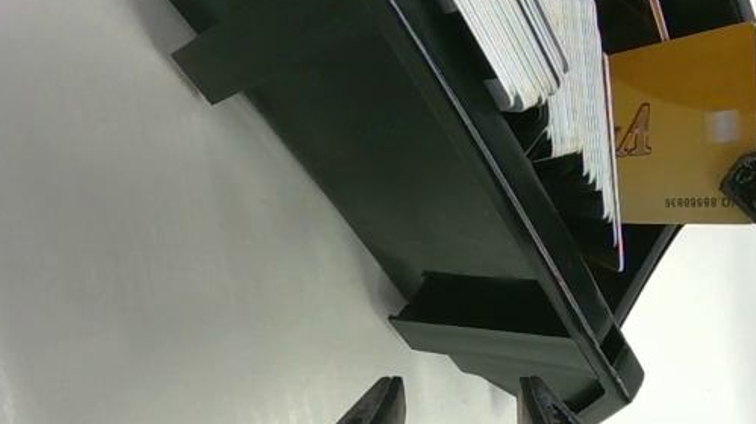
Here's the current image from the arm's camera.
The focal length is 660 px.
Compute the distance along the gripper's forward axis from the finger tips to the tan credit card at pixel (687,85).
Projected onto the approach axis, the distance from the fingertips to the tan credit card at pixel (687,85) comes to 7.8 centimeters.

Need the left-right offset of the tan credit card at pixel (687,85) wrt the fingertips.
The left/right displacement of the tan credit card at pixel (687,85) relative to the tool tip is 6.2 centimeters right.

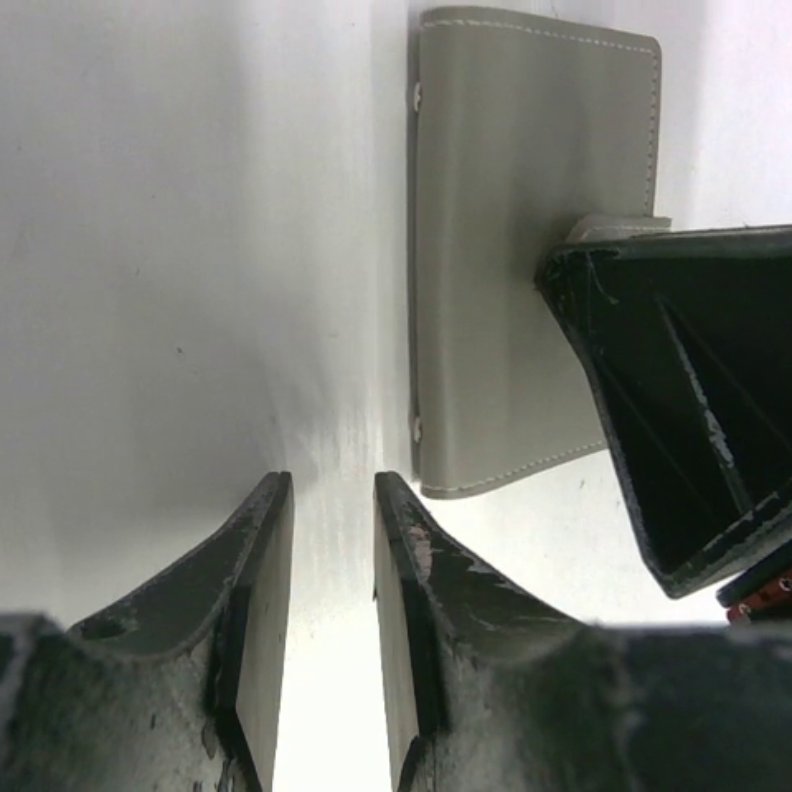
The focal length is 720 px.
Compute the distance along the gripper's forward axis from the finger tips to the stitched grey rectangular wallet.
Projected onto the approach axis, the distance from the fingertips to the stitched grey rectangular wallet comes to 7.6 centimeters.

Need the left-right offset of the stitched grey rectangular wallet wrt the fingertips.
The left/right displacement of the stitched grey rectangular wallet relative to the tool tip is 4.8 centimeters right.

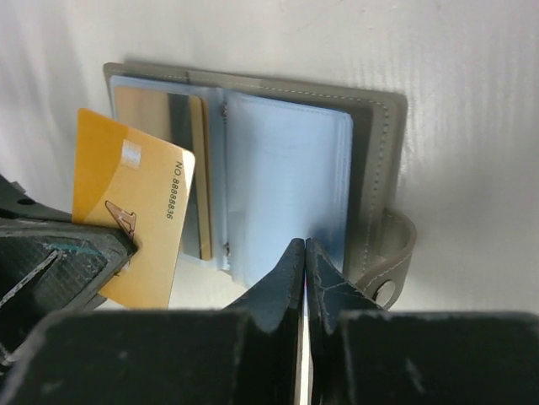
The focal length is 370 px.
Compute the distance along the gripper's forward axis from the finger tips to the tan credit card at pixel (132,169).
Projected onto the approach axis, the distance from the fingertips to the tan credit card at pixel (132,169) comes to 2.1 centimeters.

Need the left-right offset of the grey wallet wrt the fingertips.
The left/right displacement of the grey wallet relative to the tool tip is 2.9 centimeters right.

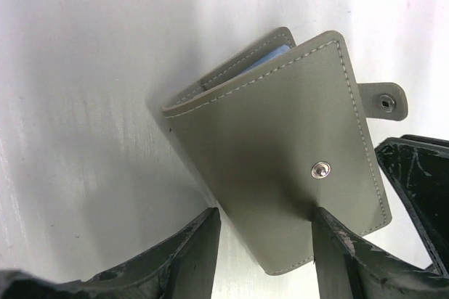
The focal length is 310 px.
Compute the distance along the gripper's forward axis from the finger tips to the wallet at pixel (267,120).
Projected onto the approach axis, the distance from the fingertips to the wallet comes to 1.3 centimeters.

